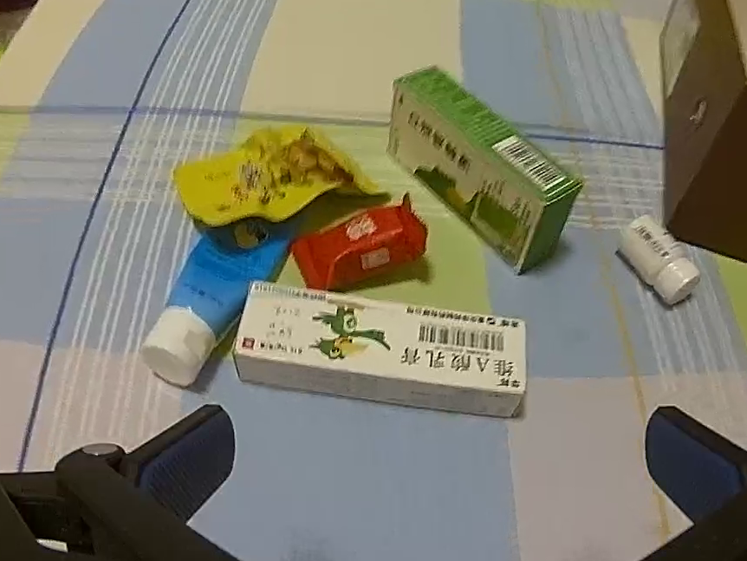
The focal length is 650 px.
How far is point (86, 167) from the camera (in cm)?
34.1
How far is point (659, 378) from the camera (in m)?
0.314
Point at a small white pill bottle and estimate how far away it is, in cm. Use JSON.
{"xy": [659, 259], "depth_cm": 33.5}
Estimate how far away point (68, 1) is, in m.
0.438
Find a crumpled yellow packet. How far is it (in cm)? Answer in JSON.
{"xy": [269, 176], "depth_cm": 33.1}
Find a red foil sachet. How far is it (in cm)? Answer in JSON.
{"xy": [360, 248], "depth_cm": 30.4}
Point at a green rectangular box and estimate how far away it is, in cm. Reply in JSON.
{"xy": [483, 167], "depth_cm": 32.2}
